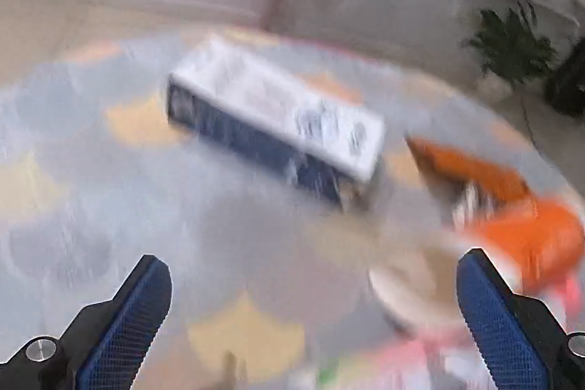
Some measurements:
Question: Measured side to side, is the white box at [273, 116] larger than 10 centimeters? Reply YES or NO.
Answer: NO

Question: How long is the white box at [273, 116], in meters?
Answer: 0.136 meters

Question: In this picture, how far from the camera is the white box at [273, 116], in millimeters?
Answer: 258 millimeters

